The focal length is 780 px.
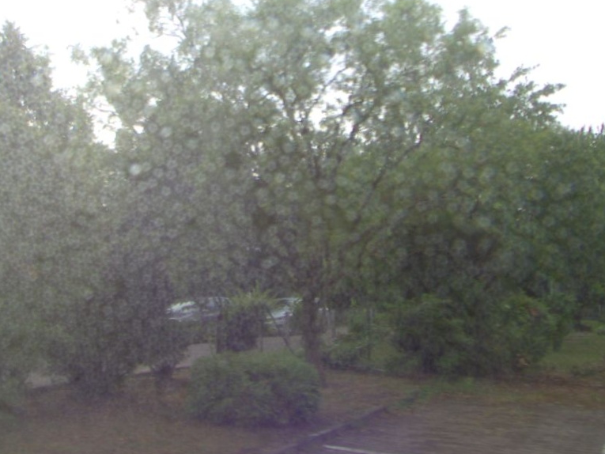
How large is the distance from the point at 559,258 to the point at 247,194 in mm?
12729

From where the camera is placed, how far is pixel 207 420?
8307 millimetres

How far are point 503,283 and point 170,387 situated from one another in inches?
240

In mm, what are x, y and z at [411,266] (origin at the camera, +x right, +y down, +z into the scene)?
(1744, 648, 13098)

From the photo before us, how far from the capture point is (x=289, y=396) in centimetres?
822

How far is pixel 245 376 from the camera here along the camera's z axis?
8.21 meters

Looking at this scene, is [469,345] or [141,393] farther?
[469,345]

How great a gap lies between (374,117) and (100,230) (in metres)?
5.55

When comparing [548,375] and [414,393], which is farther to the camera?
[548,375]

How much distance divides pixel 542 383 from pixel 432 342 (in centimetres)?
172

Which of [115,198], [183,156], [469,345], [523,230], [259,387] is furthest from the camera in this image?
[523,230]

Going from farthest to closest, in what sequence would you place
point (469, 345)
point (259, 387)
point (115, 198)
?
point (469, 345) → point (115, 198) → point (259, 387)

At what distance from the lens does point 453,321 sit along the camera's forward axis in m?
12.6

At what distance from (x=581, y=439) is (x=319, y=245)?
11.3 ft

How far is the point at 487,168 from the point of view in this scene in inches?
406

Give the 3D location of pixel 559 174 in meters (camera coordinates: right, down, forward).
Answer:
(7.06, -1.35, 23.00)

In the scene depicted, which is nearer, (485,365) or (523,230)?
(485,365)

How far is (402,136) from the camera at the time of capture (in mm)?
10227

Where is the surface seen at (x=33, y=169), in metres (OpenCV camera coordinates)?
(-1.39, -0.29, 3.89)

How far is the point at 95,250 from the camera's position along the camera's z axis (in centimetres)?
431

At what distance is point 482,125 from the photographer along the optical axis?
35.0 ft

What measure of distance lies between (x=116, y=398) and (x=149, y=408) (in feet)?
3.27

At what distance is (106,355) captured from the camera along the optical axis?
9.83 meters
